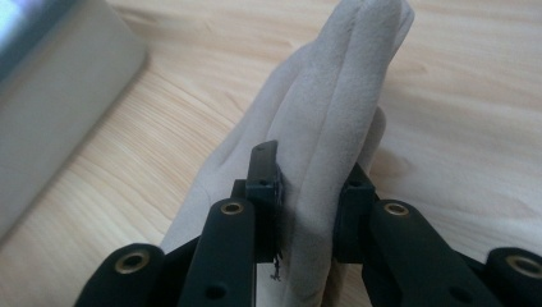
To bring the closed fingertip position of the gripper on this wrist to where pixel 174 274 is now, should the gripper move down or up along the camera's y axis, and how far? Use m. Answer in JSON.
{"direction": "down", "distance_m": 0.021}

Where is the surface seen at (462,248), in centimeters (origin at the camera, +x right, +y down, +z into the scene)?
(8.5, 4.2, 12.2)

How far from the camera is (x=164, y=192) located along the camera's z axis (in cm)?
19.6

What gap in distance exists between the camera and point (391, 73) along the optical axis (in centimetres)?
17.3

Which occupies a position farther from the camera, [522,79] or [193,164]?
[193,164]

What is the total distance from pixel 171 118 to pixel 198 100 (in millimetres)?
27

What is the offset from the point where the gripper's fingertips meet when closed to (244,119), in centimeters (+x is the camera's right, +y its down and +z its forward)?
(-2.6, -2.9, 7.8)

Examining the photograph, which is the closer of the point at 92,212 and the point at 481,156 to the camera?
the point at 481,156

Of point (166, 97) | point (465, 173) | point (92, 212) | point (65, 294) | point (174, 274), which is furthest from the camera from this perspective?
point (166, 97)

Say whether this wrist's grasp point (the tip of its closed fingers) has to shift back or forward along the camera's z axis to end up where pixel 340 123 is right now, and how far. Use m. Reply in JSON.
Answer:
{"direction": "back", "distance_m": 0.035}

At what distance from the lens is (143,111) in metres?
0.244

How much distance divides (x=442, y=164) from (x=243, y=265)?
5.02 inches

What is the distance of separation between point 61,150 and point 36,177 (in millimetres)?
29

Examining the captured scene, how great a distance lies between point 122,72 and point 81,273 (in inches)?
6.65

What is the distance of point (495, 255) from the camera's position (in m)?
0.057

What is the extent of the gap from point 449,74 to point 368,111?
0.117 metres

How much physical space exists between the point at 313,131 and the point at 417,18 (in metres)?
0.158

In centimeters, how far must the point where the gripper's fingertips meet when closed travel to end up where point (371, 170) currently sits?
6.0

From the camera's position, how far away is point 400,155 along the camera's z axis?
14.9cm

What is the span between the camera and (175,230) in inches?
6.52

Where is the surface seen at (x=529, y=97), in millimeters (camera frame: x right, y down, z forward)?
(131, -28, 139)

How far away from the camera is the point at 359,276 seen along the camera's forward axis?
115mm

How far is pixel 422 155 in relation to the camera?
145 mm

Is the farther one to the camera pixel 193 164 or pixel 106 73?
pixel 106 73

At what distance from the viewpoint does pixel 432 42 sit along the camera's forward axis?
0.566 feet

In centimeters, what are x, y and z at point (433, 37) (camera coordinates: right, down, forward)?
(10.3, -7.3, 17.4)

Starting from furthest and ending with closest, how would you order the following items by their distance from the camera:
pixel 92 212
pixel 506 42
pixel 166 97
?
pixel 166 97
pixel 92 212
pixel 506 42
